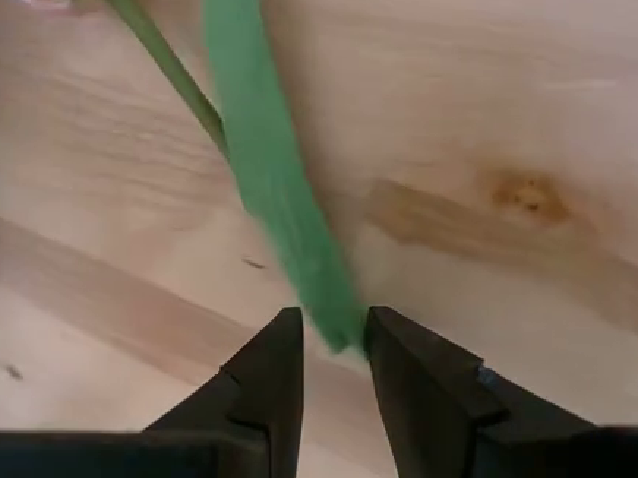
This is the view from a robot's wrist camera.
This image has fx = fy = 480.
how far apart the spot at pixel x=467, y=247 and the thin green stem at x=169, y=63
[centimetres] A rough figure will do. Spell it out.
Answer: eight centimetres
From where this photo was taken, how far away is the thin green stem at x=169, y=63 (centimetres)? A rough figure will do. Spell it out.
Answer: eleven centimetres
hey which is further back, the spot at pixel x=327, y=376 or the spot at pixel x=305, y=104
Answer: the spot at pixel x=327, y=376
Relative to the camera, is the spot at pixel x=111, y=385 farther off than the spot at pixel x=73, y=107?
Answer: yep
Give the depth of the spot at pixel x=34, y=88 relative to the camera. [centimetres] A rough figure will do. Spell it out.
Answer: thirteen centimetres
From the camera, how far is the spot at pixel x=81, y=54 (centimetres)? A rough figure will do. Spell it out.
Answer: twelve centimetres
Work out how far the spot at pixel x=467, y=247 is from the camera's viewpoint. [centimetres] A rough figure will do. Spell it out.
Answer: eleven centimetres
